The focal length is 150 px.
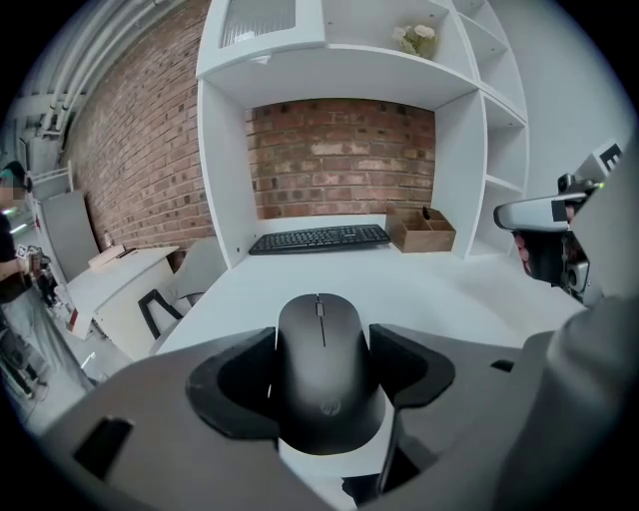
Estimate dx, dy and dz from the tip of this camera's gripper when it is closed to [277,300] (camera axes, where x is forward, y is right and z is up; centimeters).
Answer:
(17.2, -9.4, -3.8)

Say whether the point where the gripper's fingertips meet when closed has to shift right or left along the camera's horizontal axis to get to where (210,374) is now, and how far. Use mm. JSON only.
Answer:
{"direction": "left", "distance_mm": 46}

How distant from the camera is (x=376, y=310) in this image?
24.8 cm

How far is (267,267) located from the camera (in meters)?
0.394

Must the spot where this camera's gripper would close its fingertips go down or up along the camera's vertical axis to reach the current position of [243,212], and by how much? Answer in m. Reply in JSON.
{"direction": "up", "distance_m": 0.192}

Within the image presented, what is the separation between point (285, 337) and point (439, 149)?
2.306 feet

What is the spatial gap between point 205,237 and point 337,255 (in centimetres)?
70.7

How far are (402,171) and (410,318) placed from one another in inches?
23.01

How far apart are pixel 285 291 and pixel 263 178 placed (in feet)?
1.626

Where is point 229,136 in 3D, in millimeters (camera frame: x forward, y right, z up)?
(332, -267, 343)

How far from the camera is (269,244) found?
488mm

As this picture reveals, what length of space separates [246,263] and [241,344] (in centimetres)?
40.2

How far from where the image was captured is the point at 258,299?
28.4 cm

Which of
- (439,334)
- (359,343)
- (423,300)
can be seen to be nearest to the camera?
(359,343)

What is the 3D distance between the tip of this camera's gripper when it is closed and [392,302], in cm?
19.9

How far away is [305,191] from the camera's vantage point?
1.925 feet

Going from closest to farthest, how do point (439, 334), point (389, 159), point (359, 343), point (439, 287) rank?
point (359, 343) < point (439, 334) < point (439, 287) < point (389, 159)

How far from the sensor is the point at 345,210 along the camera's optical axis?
61.8 centimetres

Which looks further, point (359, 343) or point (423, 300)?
point (423, 300)

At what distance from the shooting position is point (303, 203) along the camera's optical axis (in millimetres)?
608

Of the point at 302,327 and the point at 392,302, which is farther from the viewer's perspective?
the point at 392,302

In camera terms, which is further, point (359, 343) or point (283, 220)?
point (283, 220)

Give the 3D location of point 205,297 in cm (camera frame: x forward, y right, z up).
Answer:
(28.5, -26.2, -9.9)

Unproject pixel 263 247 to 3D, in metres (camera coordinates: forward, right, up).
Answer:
(0.473, -0.189, 0.023)

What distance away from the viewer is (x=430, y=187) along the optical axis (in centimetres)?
55.7

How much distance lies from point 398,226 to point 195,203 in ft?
2.940

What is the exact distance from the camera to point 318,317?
0.304ft
